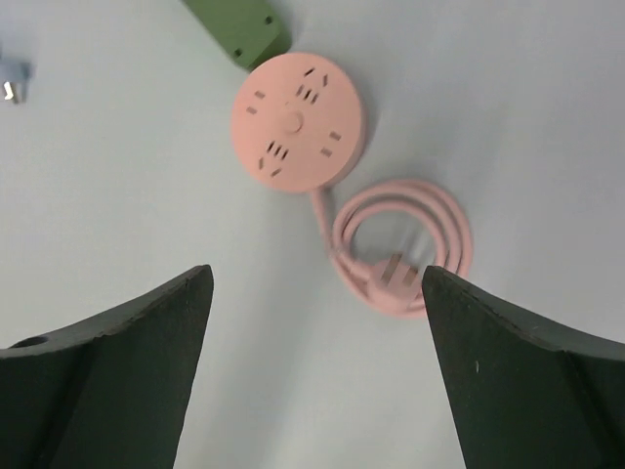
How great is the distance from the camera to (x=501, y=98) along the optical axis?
0.31m

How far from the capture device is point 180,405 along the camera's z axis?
113 millimetres

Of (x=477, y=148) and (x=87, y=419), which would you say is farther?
(x=477, y=148)

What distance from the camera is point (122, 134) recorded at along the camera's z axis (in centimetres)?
37.6

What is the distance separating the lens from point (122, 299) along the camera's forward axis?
36.5 centimetres

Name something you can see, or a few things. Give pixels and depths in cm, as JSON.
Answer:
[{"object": "green power strip", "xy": [237, 26], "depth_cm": 31.7}, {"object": "pink plug", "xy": [395, 277], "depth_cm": 31.6}, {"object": "round pink socket", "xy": [299, 121], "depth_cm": 31.1}]

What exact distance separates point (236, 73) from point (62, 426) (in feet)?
1.08

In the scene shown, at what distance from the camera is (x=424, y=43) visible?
1.042ft

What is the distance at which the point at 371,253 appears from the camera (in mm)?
330

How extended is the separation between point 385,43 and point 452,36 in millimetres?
51

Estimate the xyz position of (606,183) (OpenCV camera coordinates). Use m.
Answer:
(0.194, -0.019, 0.295)

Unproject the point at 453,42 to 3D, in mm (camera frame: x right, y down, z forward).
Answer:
(89, -128, 313)

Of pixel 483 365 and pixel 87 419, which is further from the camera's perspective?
pixel 483 365

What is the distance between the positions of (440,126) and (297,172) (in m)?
0.12

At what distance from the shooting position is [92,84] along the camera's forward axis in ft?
1.25

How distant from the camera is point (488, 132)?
0.31 m

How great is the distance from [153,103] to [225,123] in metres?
0.07

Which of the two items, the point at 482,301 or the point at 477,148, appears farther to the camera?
the point at 477,148
